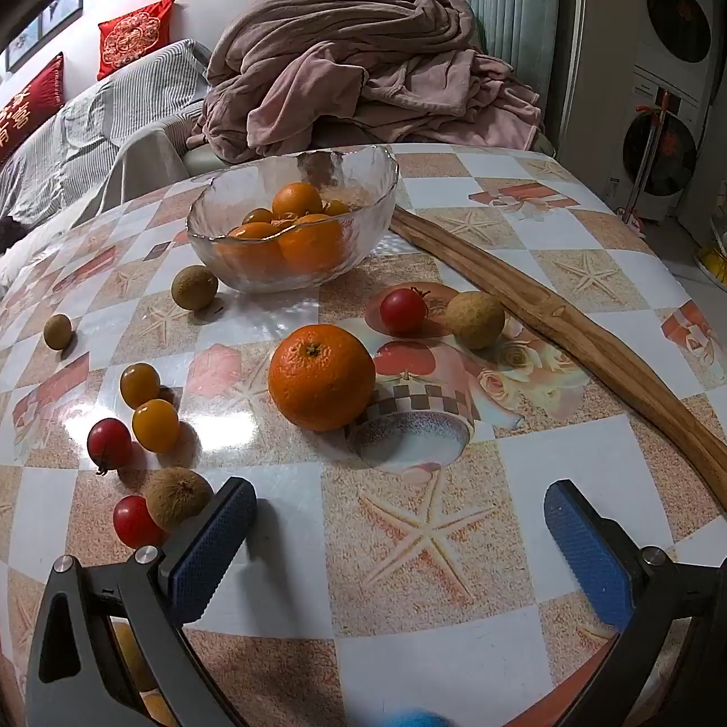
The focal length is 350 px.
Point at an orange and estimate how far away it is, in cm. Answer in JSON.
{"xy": [322, 377], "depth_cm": 10.7}
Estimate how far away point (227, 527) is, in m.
0.09
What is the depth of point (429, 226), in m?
0.20
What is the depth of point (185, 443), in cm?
12.2
